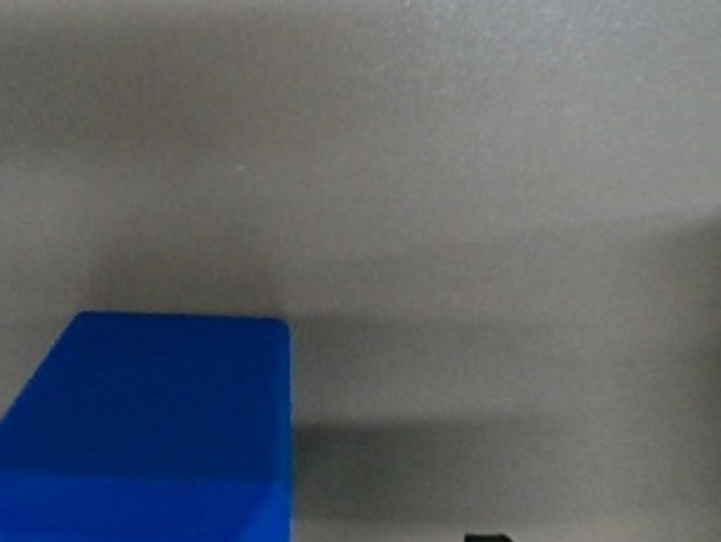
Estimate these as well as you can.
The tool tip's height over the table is 4 cm.
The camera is 18 cm above the table.
